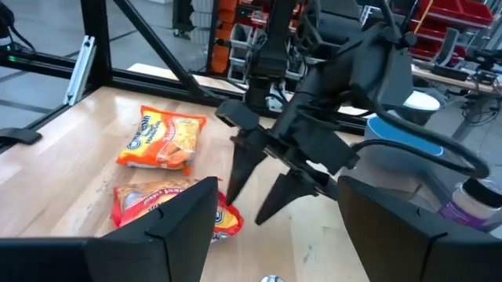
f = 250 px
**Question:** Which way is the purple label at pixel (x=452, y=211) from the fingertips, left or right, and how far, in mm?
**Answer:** For the purple label at pixel (x=452, y=211): 269mm right.

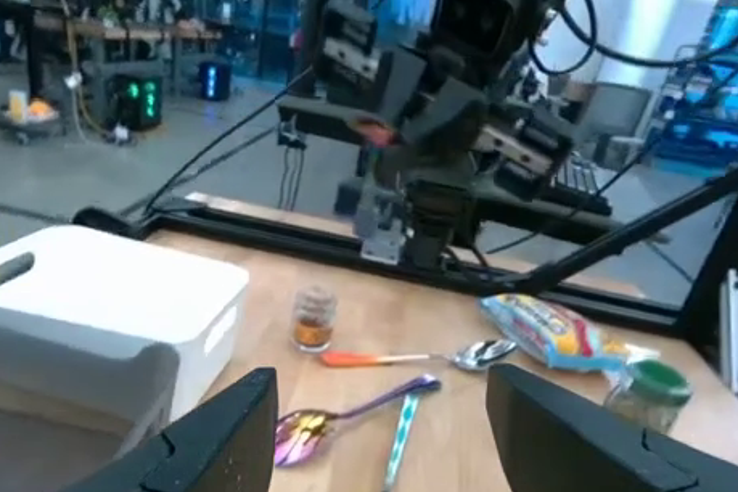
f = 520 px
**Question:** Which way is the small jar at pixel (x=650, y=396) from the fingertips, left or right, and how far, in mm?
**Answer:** For the small jar at pixel (x=650, y=396): 204mm right.

